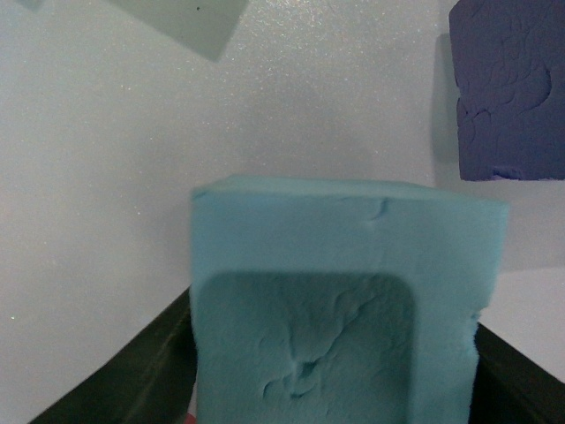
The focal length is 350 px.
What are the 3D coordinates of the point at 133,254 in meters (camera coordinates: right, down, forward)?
(-0.063, 0.016, 0.148)

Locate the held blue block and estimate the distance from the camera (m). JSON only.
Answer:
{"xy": [349, 309], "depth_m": 0.065}

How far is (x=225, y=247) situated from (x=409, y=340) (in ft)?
0.13

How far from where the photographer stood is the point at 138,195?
14.4 centimetres

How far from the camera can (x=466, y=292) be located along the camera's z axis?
0.07 metres

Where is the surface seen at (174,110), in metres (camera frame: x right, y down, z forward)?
(-0.043, -0.042, 0.140)

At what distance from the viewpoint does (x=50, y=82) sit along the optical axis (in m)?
0.14

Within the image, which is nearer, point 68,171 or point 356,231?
point 356,231

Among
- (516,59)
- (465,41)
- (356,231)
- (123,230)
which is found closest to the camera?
(356,231)

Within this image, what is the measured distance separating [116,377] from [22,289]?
0.382ft

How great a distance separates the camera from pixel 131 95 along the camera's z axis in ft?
0.45

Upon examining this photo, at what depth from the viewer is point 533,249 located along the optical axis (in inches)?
5.33

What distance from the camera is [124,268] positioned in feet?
0.49

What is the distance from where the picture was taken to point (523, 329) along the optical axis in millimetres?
141

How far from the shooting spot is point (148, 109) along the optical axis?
0.457ft

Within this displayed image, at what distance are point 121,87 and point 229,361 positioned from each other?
0.12m

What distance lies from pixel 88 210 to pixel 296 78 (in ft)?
0.33

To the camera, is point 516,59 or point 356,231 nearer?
point 356,231
